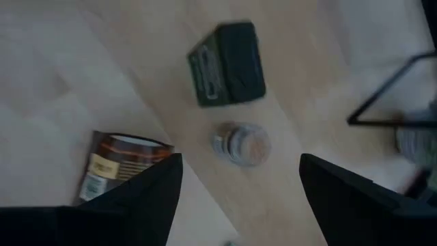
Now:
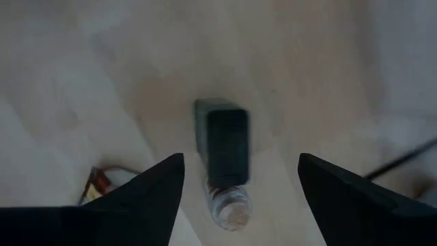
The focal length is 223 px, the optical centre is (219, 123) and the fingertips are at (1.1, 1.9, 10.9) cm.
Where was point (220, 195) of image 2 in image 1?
[235, 134]
